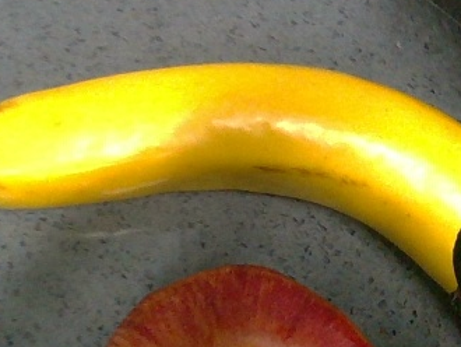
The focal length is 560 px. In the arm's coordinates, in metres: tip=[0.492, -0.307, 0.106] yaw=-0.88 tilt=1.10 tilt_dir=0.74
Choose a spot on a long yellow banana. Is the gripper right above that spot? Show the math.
Long yellow banana: pixel (334, 140)
Where the gripper would land: (207, 260)
Offset right in the image ~ 0.035 m
Offset up in the image ~ 0.039 m
Image right, in the arm's axes = (cos(yaw), sin(yaw)) = (cos(-0.88), sin(-0.88)) = (0.637, -0.771)
Image up, in the arm's axes = (-sin(yaw), cos(yaw)) = (0.771, 0.637)
Move = offset right * image right + offset up * image up = 0.035 * (0.637, -0.771) + 0.039 * (0.771, 0.637) = (0.052, -0.002) m
Goal = tip + move = (0.492, -0.307) + (0.052, -0.002) = (0.544, -0.309) m
Distance to move = sqrt(0.052**2 + (-0.002)**2) = 0.052 m
Lined up (within 0.02 m)? 0.052 >= 0.02, so no
